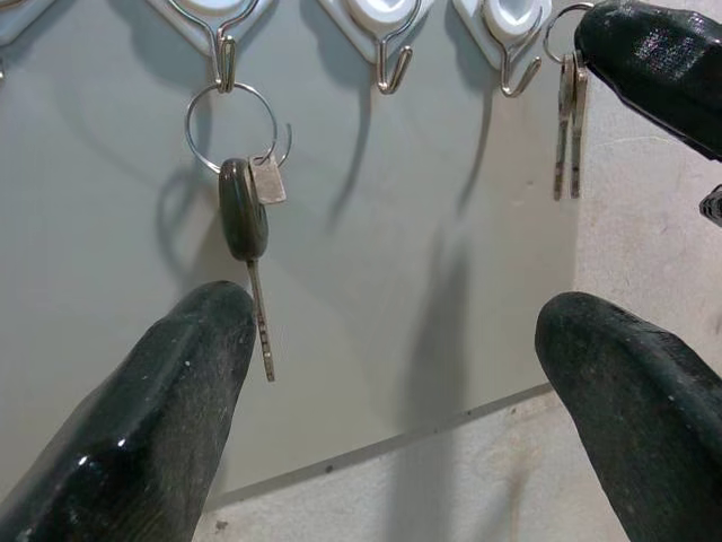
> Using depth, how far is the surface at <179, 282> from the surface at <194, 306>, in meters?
Best guess: 0.086 meters.
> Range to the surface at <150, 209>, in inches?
5.9 inches, roughly.
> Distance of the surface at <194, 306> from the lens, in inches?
Roughly 3.2 inches from the viewpoint.
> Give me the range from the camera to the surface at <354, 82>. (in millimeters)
Looks like 171 millimeters.
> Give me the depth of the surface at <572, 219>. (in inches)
The depth is 9.6 inches.
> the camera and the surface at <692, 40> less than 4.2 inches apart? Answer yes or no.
No.
